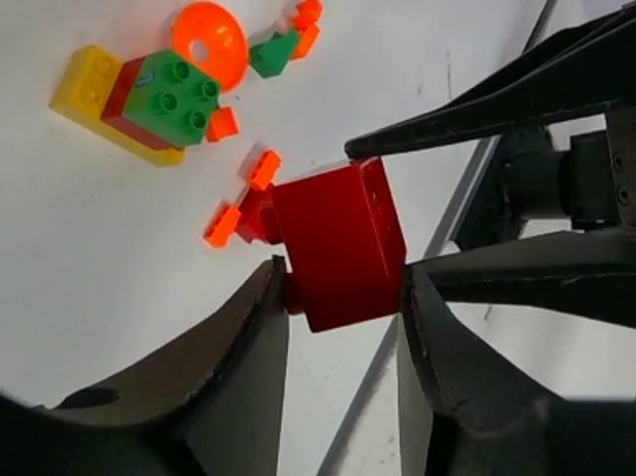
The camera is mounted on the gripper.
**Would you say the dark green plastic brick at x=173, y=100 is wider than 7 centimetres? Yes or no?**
No

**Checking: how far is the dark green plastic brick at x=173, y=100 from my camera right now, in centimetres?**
I'd say 28.2 centimetres.

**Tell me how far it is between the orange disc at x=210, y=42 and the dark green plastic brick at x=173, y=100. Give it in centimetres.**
It comes to 7.1 centimetres.

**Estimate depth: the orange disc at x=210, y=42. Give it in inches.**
Roughly 13.4 inches from the viewpoint.

